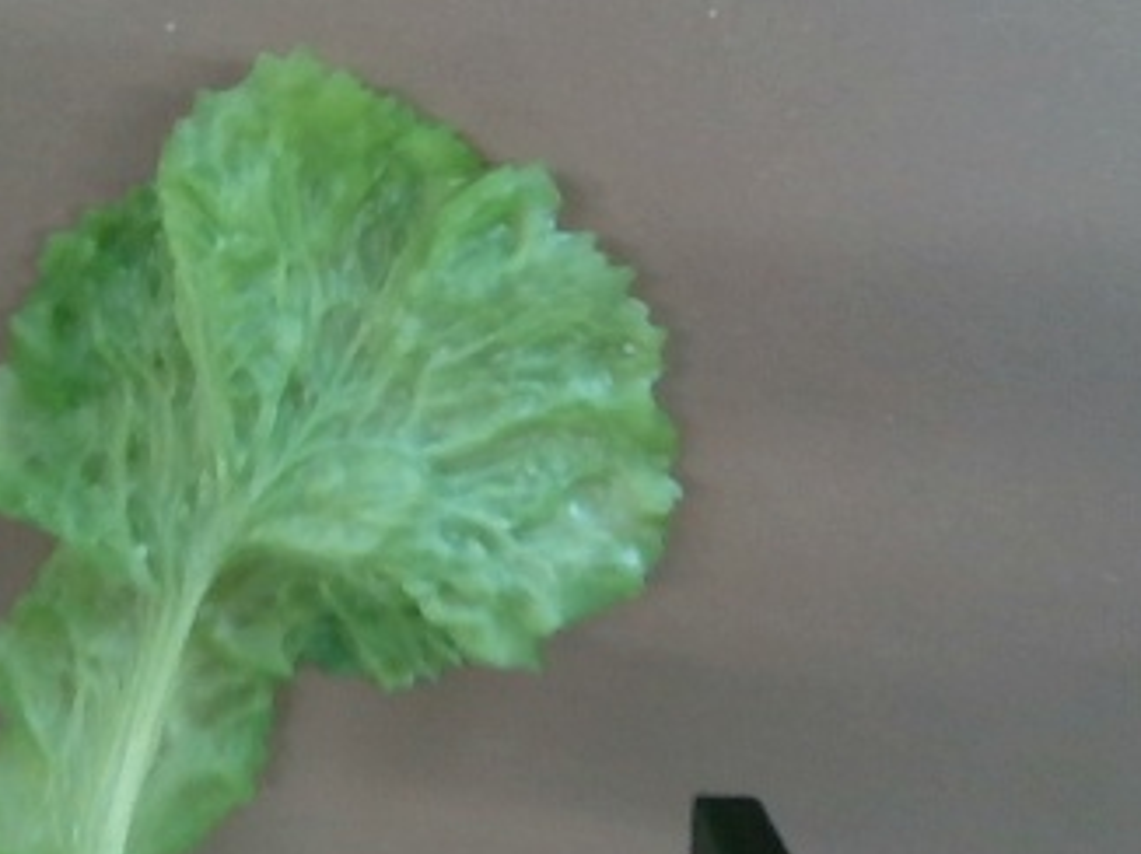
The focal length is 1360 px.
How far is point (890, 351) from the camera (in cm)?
23.3
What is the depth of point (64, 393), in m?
0.24
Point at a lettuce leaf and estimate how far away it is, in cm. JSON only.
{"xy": [323, 411], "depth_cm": 22.7}
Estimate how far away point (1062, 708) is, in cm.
24.7
